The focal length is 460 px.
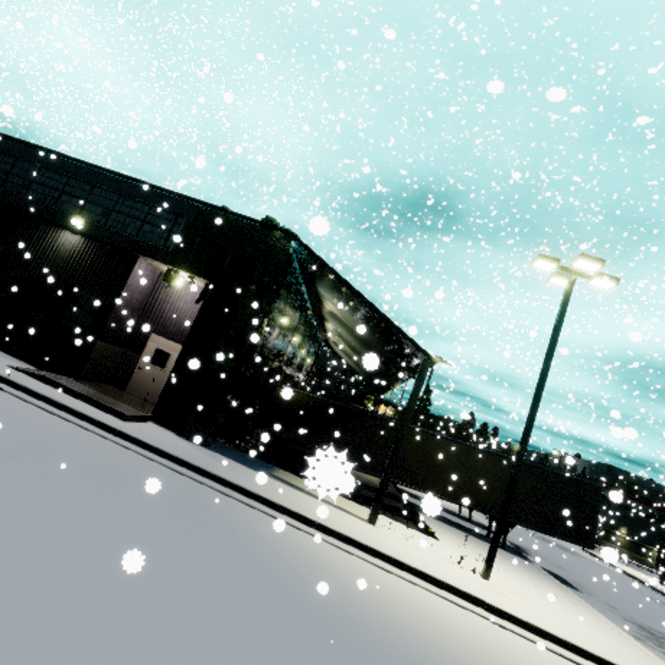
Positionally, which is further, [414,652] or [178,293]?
[178,293]

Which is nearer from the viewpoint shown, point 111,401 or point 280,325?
point 111,401

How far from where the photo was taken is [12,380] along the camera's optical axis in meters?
12.2

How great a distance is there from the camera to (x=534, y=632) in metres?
11.7

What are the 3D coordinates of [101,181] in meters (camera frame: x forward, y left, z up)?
(16.93, 9.19, 6.03)

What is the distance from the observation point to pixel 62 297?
1614 centimetres

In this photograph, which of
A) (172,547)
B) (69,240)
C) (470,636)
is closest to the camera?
(172,547)

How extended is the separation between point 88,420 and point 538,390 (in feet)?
43.3

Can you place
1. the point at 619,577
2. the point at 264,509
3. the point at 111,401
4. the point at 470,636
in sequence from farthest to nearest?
the point at 619,577 > the point at 111,401 > the point at 264,509 > the point at 470,636

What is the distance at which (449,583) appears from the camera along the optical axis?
11905 millimetres

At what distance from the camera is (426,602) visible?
34.9 feet

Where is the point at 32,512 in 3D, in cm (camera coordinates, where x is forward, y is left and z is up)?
(629, 422, -251)

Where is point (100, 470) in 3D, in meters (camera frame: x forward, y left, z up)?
(9.21, 4.76, -2.79)

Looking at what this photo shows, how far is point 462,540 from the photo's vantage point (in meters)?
19.8

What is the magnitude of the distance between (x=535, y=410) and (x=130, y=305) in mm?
14425

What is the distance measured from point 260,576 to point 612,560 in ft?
16.4

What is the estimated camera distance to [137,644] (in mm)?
4792

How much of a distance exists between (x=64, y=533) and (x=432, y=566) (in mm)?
9667

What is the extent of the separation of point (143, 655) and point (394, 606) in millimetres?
5984

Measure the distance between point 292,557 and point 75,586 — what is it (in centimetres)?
499

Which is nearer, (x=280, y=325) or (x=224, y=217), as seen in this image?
(x=224, y=217)

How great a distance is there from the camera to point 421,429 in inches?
911

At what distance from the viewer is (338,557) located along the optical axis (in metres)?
10.9
